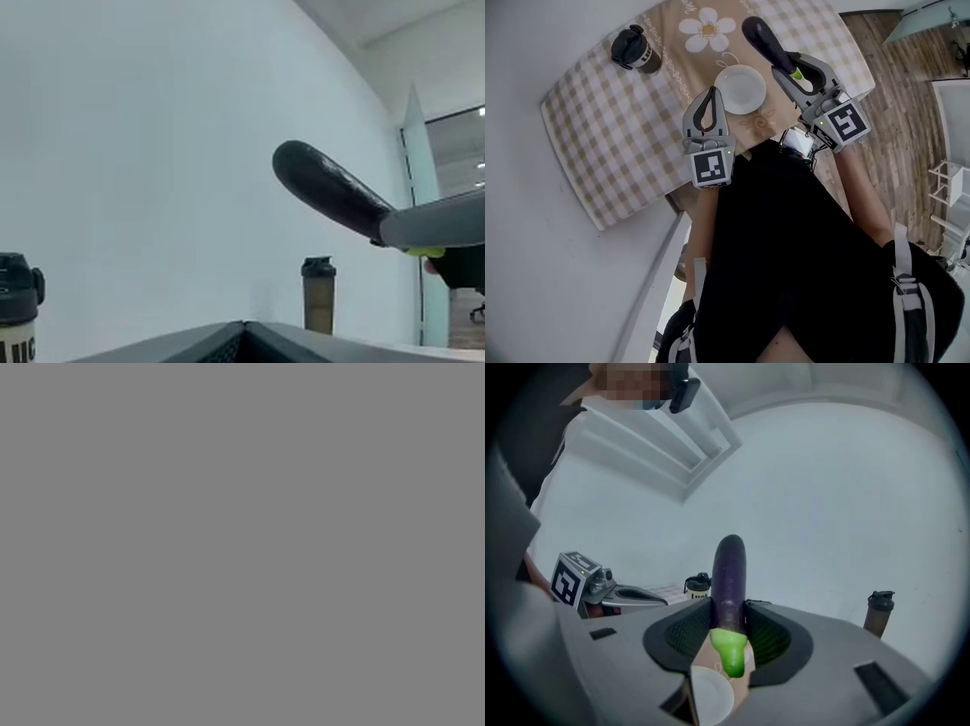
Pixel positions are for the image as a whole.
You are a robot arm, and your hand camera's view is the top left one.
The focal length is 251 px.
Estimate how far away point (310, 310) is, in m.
0.60
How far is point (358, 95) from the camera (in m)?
1.61
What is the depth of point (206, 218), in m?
0.61
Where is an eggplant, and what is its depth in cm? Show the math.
Location: (330, 186)
Edge pixels: (319, 211), (346, 170)
Apparent size = √((346 - 319)² + (211 - 170)²) = 49 px
Actual size ≈ 3.8 cm
Distance from the camera = focal length · actual size / apparent size = 251 · 3.8 / 49 = 19.5 cm
